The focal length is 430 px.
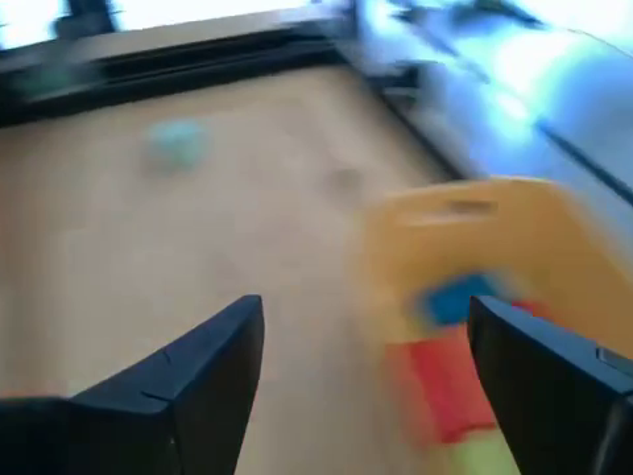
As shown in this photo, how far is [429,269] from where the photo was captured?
11.62 inches

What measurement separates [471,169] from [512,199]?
0.434 ft

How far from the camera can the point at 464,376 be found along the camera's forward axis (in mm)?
238

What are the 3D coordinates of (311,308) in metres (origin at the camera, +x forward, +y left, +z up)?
(0.297, 0.003, -0.049)

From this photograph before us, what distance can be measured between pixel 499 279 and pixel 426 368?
0.094 meters

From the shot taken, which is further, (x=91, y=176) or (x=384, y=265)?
(x=91, y=176)

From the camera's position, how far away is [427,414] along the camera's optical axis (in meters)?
0.225

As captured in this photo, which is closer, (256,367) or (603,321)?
(256,367)

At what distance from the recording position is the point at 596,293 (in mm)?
231

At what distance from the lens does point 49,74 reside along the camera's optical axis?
449 mm

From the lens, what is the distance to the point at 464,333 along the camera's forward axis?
0.848 feet

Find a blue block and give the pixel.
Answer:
(464, 297)

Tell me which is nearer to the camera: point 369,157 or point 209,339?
point 209,339

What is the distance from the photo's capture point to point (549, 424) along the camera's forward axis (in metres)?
0.072

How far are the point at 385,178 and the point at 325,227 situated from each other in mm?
81

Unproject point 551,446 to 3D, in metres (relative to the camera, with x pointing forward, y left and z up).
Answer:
(0.071, -0.040, -0.036)

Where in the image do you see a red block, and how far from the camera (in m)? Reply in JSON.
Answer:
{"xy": [441, 376], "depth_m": 0.241}

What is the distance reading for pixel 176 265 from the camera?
0.321 metres

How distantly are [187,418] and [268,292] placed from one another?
24.1 centimetres
